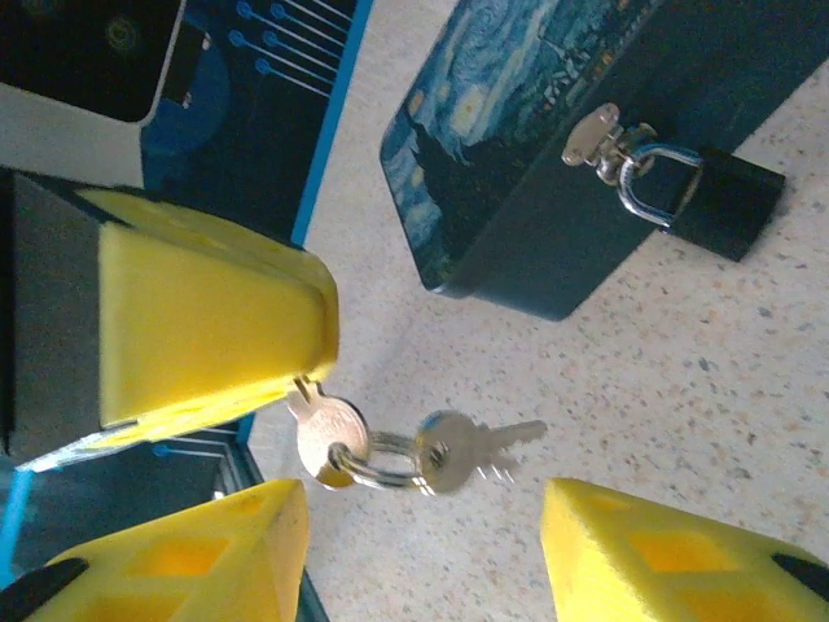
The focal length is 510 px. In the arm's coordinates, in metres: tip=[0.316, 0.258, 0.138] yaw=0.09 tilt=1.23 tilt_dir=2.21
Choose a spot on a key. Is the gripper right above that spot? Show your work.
Key: at (332, 436)
Going straight down, the gripper lands at: (759, 531)
Gap right in the picture ≈ -0.012 m
Gap up in the picture ≈ 0.013 m
Picture right, in the arm's axes = (cos(yaw), sin(yaw)) = (cos(0.09), sin(0.09)) = (0.996, 0.090)
Picture up, in the arm's axes = (-sin(yaw), cos(yaw)) = (-0.090, 0.996)
Move = gap right * picture right + gap up * picture up = -0.012 * (0.996, 0.090) + 0.013 * (-0.090, 0.996) = (-0.013, 0.012) m
Goal = tip + move = (0.316, 0.258) + (-0.013, 0.012) = (0.303, 0.270) m
Distance to move = sqrt((-0.013)^2 + 0.012^2) = 0.018 m
Lined up (within 0.02 m)? 0.018 < 0.02, so yes
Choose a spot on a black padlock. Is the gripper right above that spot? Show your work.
Black padlock: at (728, 207)
Going straight down, the gripper lands at: (759, 531)
Gap right in the picture ≈ 0.029 m, after correcting for the viewing angle (in raw pixels, the point is left of the landing spot)
Gap up in the picture ≈ 0.098 m
Picture right, in the arm's axes = (cos(yaw), sin(yaw)) = (cos(0.09), sin(0.09)) = (0.996, 0.090)
Picture up, in the arm's axes = (-sin(yaw), cos(yaw)) = (-0.090, 0.996)
Move = gap right * picture right + gap up * picture up = 0.029 * (0.996, 0.090) + 0.098 * (-0.090, 0.996) = (0.020, 0.100) m
Goal = tip + move = (0.316, 0.258) + (0.020, 0.100) = (0.336, 0.358) m
Distance to move = sqrt(0.020^2 + 0.100^2) = 0.102 m
Lined up (within 0.02 m)? 0.102 >= 0.02, so no
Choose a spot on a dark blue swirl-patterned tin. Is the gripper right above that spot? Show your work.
Dark blue swirl-patterned tin: at (543, 143)
Going straight down, the gripper lands at: (759, 531)
Gap right in the picture ≈ 0.002 m
Gap up in the picture ≈ 0.118 m
Picture right, in the arm's axes = (cos(yaw), sin(yaw)) = (cos(0.09), sin(0.09)) = (0.996, 0.090)
Picture up, in the arm's axes = (-sin(yaw), cos(yaw)) = (-0.090, 0.996)
Move = gap right * picture right + gap up * picture up = 0.002 * (0.996, 0.090) + 0.118 * (-0.090, 0.996) = (-0.009, 0.118) m
Goal = tip + move = (0.316, 0.258) + (-0.009, 0.118) = (0.307, 0.376) m
Distance to move = sqrt((-0.009)^2 + 0.118^2) = 0.118 m
Lined up (within 0.02 m)? 0.118 >= 0.02, so no
